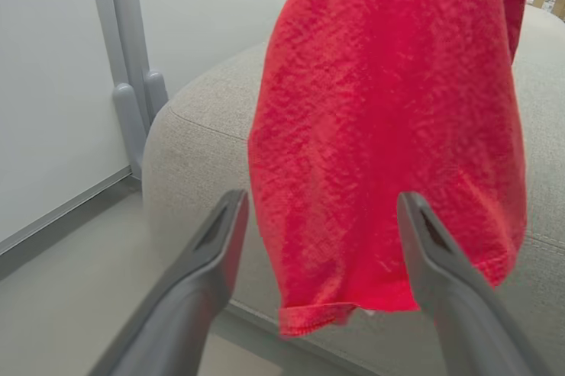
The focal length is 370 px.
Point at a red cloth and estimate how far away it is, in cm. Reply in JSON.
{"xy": [388, 117], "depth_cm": 19.5}
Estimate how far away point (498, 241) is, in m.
0.208
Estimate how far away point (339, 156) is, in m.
0.203
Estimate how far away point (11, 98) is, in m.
0.480
